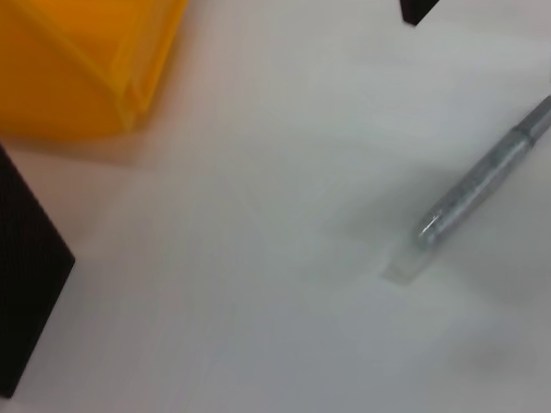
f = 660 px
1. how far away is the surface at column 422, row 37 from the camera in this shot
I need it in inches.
15.4 in, roughly.
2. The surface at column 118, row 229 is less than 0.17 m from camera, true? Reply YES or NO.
NO.
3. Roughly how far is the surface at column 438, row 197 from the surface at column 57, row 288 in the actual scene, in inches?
Estimated: 7.3 in.
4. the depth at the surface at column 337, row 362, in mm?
It's about 283 mm away.
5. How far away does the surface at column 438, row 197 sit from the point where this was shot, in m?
It's about 0.328 m away.
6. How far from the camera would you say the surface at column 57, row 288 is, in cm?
It's 30.4 cm away.
